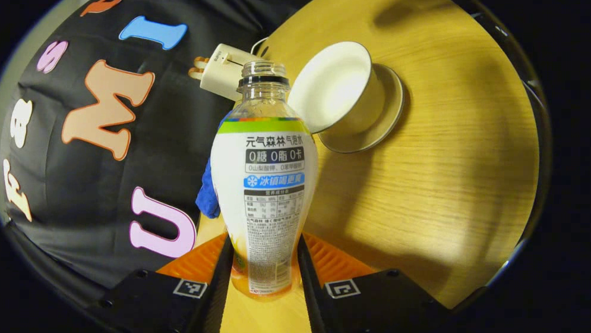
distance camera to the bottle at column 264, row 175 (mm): 81
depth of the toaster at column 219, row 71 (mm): 384
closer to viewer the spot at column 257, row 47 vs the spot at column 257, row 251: spot at column 257, row 251
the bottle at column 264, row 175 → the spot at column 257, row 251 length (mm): 55
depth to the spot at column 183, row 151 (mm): 605
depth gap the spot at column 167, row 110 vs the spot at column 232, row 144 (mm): 469
